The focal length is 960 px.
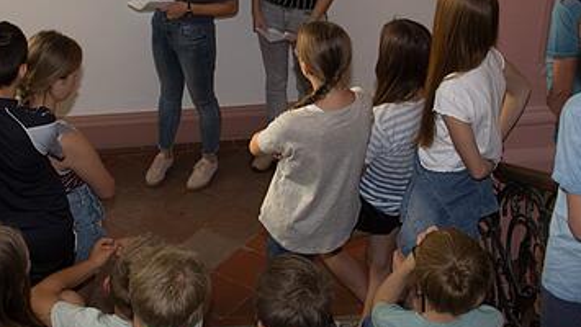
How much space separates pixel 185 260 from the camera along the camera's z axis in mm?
2754

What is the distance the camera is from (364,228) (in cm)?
428

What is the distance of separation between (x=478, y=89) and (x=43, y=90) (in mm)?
1624

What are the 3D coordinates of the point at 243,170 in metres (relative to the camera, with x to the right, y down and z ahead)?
(-0.32, 0.05, 6.35)

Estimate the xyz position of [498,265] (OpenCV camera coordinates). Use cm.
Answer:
(81, 40, 387)

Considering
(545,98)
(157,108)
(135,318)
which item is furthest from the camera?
(157,108)

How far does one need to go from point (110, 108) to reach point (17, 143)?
3244 mm

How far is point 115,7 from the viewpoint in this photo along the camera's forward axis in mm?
6276

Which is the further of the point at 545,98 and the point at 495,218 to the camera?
the point at 545,98

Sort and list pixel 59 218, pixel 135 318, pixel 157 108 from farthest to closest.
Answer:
1. pixel 157 108
2. pixel 59 218
3. pixel 135 318

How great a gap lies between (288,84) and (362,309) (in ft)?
7.54

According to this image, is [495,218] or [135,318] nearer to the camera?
[135,318]

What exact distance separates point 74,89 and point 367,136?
1198mm

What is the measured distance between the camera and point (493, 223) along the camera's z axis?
12.7 ft

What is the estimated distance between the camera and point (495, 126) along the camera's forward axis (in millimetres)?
3691

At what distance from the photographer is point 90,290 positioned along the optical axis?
4.80 m

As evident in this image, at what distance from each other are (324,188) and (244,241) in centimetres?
163

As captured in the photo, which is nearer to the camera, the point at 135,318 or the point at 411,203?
the point at 135,318

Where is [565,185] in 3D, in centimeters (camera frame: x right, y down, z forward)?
(80, 6, 289)

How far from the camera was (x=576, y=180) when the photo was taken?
2.87m

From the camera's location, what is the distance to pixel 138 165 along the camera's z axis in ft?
20.9

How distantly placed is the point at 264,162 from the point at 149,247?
3.33 metres

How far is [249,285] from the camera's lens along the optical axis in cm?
503
